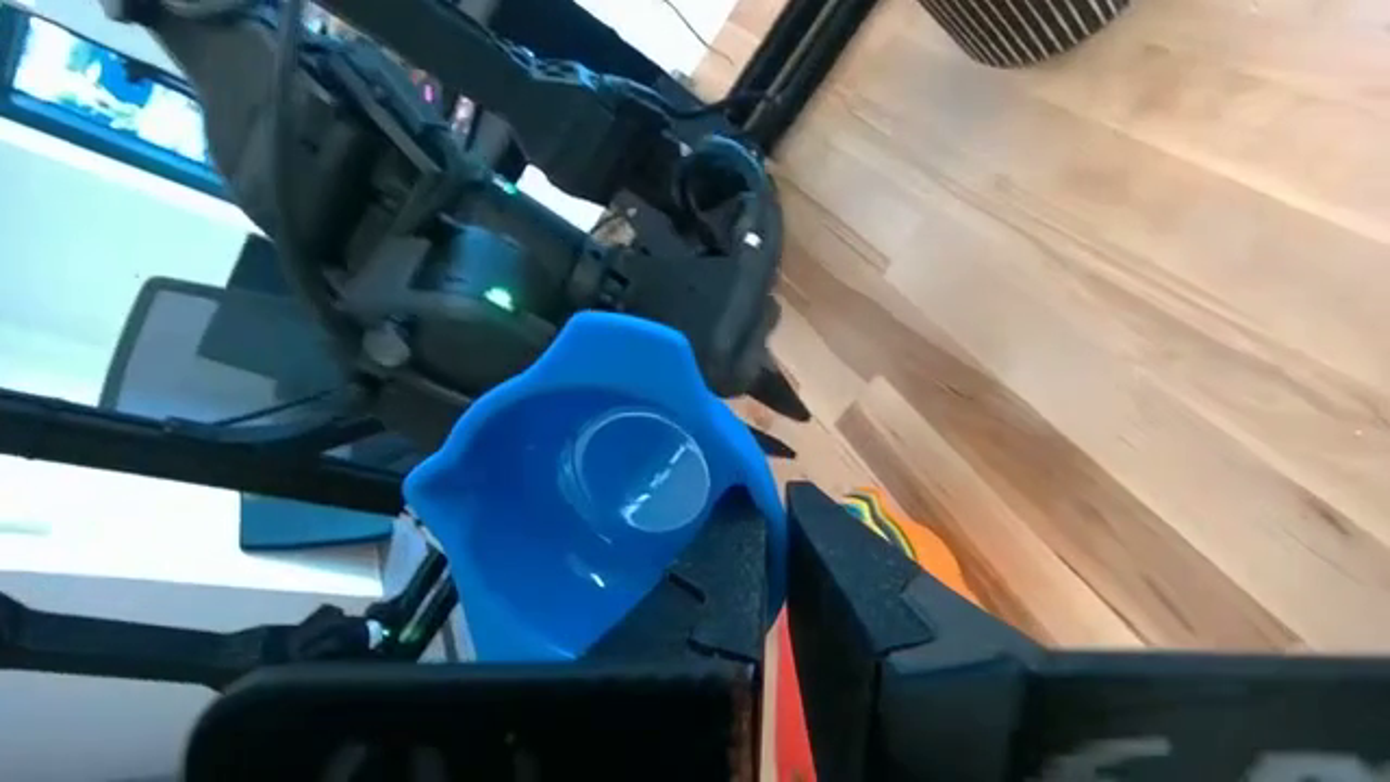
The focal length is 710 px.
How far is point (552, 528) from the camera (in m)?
0.122
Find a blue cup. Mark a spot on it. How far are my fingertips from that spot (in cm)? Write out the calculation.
Where the fingertips would meet: at (775, 513), depth ≈ 10.9 cm
Blue cup: at (561, 496), depth ≈ 12.2 cm
Forward = object depth - fingertip depth = 12.2 - 10.9 = 1.3 cm
Right of the fingertips ≈ -3.6 cm
Down from the fingertips ≈ -0.1 cm
Distance = sqrt(forward^2 + right^2 + down^2) = sqrt(1.3^2 + (-3.6)^2 + (-0.1)^2) = 3.8 cm
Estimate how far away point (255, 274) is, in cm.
321.2
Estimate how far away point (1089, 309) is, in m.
0.350
